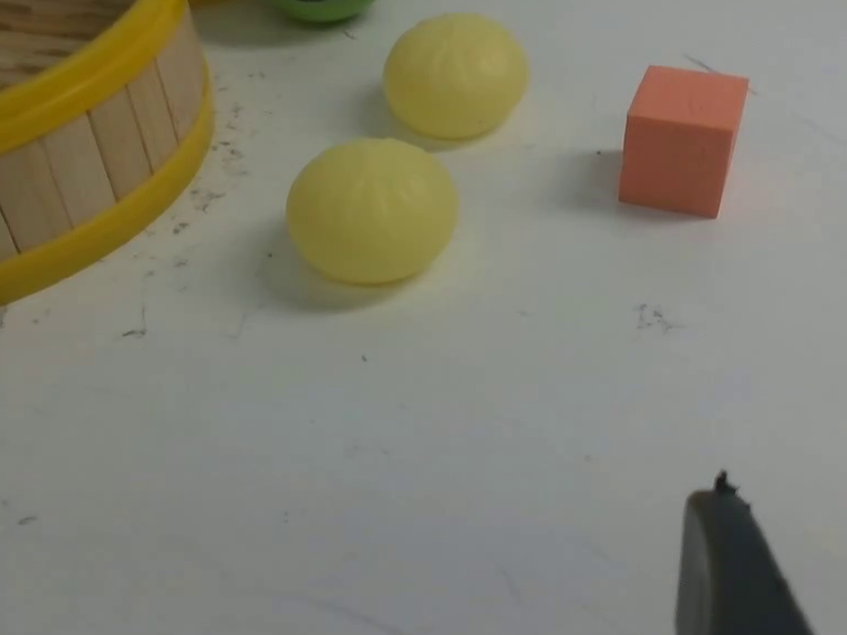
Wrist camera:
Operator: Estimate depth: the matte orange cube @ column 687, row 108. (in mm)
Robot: roughly 326 millimeters
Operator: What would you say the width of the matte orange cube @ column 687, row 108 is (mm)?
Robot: roughly 34 millimeters
